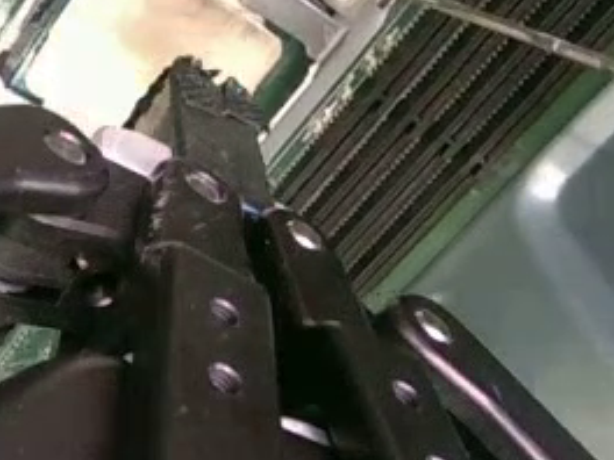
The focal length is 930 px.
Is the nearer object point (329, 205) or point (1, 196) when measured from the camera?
point (1, 196)

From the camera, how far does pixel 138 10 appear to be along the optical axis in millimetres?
181

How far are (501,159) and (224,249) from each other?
128 millimetres

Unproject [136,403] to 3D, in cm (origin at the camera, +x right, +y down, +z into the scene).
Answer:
(-1.5, 1.5, 7.9)

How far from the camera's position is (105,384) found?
0.084 meters

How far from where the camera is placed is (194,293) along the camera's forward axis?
3.66 inches

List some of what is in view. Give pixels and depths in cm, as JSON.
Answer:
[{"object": "thin metal lever", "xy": [533, 38], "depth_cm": 20.8}]

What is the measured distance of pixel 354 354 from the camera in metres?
0.101

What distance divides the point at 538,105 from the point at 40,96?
0.365ft

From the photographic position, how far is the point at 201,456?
7.3cm

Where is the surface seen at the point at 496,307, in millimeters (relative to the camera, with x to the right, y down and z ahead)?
(41, 17, 220)

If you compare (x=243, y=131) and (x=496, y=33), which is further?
(x=496, y=33)

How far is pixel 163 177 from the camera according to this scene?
121mm

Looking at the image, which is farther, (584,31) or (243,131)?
(584,31)

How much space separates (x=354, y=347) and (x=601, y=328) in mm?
108

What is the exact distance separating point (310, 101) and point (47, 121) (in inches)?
3.85

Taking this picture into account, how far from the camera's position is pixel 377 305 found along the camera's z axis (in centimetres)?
24.3

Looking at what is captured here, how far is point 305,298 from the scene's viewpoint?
112 mm
